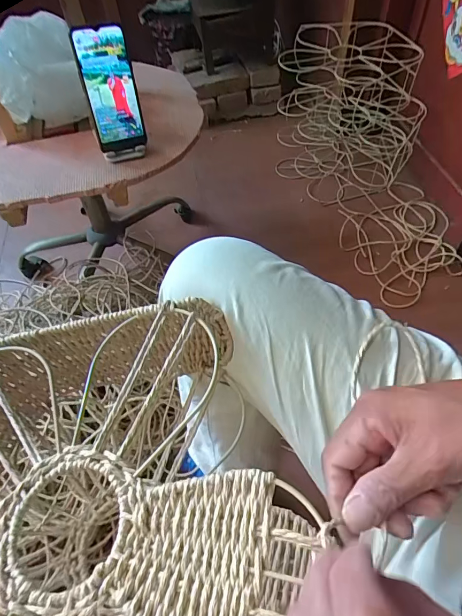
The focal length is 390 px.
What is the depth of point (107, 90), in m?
0.564
